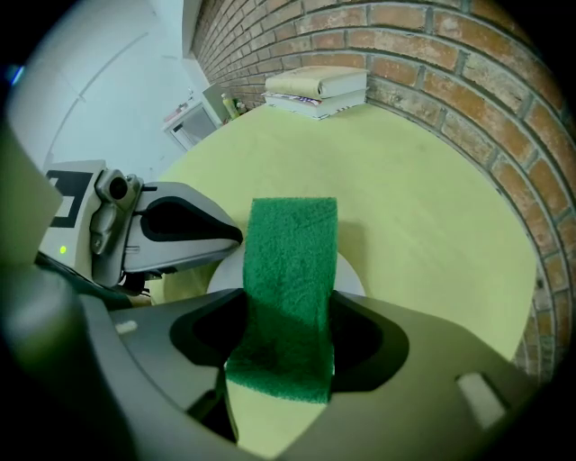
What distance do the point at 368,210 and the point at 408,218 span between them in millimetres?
46

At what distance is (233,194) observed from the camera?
0.191 metres

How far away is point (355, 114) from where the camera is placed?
0.221 m

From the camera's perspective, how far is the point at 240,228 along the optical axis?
0.535 ft

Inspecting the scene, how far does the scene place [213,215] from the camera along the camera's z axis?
0.118 m

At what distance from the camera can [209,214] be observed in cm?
11.6

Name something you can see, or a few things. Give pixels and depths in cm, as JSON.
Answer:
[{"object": "plate", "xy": [352, 277], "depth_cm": 10.2}]

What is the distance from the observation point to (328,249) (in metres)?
0.089

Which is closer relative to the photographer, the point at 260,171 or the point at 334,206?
the point at 334,206

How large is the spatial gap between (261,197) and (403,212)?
0.565 feet

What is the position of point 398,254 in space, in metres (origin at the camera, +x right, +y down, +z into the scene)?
(0.104, 0.026, 0.110)

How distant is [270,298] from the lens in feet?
0.267

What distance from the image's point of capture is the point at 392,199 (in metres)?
0.133

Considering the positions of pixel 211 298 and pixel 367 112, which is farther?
pixel 367 112

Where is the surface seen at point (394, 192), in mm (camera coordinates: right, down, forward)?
(124, -42, 136)

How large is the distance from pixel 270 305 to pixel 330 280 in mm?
42

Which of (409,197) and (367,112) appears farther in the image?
(367,112)

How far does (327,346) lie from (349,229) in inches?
4.10
